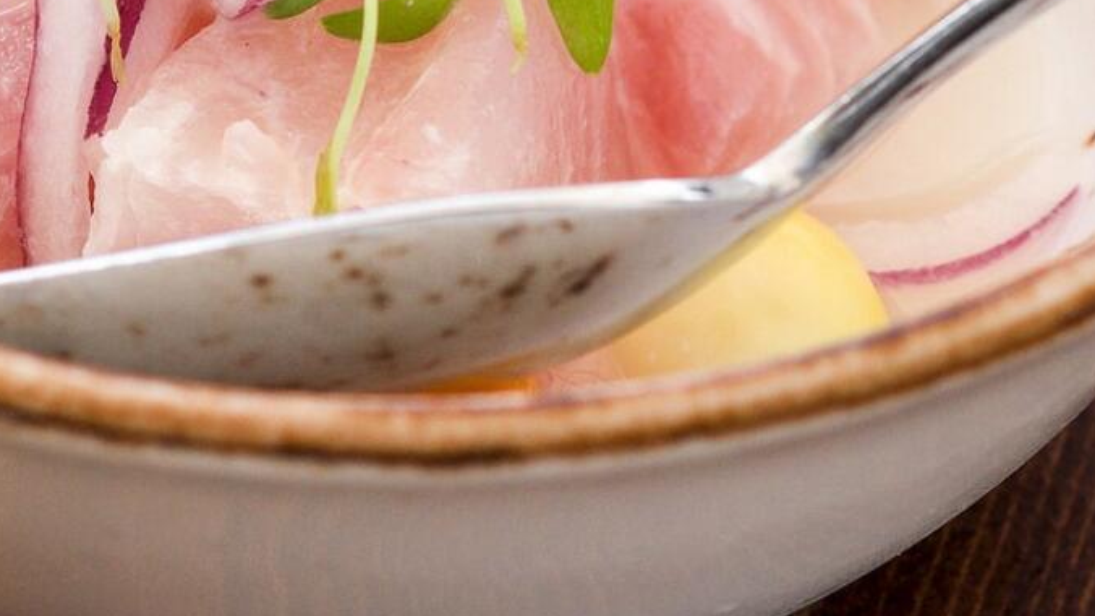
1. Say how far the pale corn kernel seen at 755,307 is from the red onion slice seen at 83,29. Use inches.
approx. 1.7 in
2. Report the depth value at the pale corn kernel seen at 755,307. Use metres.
approx. 0.188 m
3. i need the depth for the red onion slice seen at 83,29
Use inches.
approx. 7.6 in
